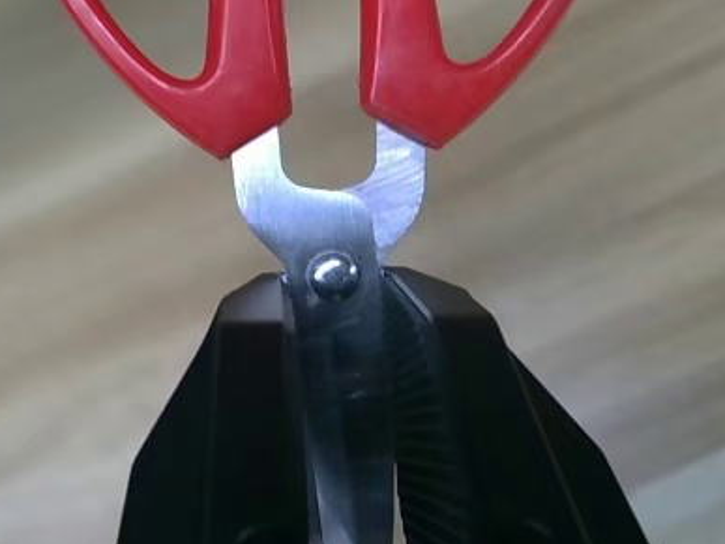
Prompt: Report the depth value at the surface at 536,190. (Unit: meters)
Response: 0.205 m

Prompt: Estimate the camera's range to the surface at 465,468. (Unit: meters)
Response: 0.067 m

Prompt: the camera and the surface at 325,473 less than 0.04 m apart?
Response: No

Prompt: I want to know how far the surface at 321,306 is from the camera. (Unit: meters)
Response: 0.094 m

